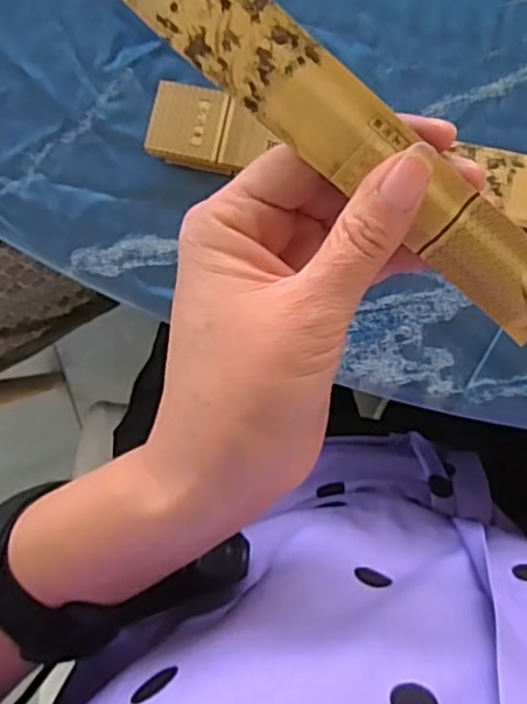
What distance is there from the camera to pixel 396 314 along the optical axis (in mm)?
298

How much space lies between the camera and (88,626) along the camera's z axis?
26.3 centimetres

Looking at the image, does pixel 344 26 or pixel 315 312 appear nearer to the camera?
pixel 315 312

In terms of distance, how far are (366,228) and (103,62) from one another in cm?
17.7

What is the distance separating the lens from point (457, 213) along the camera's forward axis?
0.196 m

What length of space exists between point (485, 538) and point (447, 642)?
92 millimetres

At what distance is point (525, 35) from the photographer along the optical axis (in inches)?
11.32

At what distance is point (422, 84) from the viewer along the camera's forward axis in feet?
0.963

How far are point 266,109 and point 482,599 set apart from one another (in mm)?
205

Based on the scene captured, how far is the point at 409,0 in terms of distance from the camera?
0.958 ft

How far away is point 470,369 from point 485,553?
0.278 feet

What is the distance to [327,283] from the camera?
0.193 meters

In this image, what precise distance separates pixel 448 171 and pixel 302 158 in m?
0.044

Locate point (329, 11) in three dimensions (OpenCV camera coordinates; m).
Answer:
(0.030, -0.156, 0.295)

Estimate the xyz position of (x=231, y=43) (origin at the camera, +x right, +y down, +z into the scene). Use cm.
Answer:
(-0.9, -9.0, 19.2)

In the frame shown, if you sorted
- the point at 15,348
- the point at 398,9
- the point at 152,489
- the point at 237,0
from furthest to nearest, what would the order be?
the point at 15,348
the point at 398,9
the point at 152,489
the point at 237,0

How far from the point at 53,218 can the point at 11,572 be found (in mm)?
144

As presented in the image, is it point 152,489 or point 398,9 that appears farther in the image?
point 398,9

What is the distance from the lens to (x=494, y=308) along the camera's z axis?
0.207 metres

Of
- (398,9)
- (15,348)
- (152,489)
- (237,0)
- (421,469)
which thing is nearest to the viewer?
(237,0)

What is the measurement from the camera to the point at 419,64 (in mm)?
293

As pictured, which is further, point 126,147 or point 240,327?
point 126,147

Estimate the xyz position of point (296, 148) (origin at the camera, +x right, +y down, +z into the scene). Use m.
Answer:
(0.010, -0.062, 0.203)
